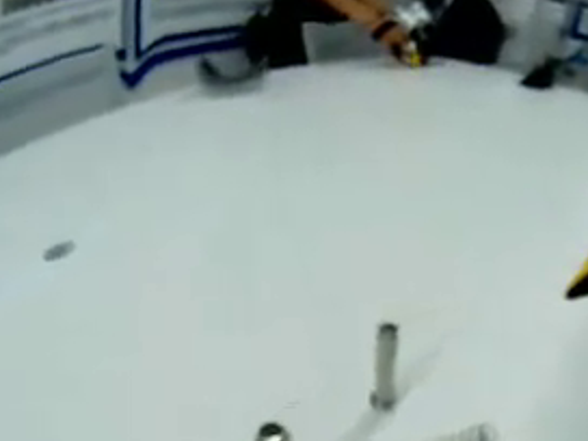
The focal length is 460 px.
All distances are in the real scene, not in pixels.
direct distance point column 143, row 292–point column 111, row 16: 2051 millimeters
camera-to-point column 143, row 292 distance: 372 millimeters
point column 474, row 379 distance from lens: 261 millimeters
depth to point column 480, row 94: 1080 millimeters
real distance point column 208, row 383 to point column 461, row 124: 690 millimeters
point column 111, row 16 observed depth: 1942 millimeters
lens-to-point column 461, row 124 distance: 798 millimeters
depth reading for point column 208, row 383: 279 millimeters
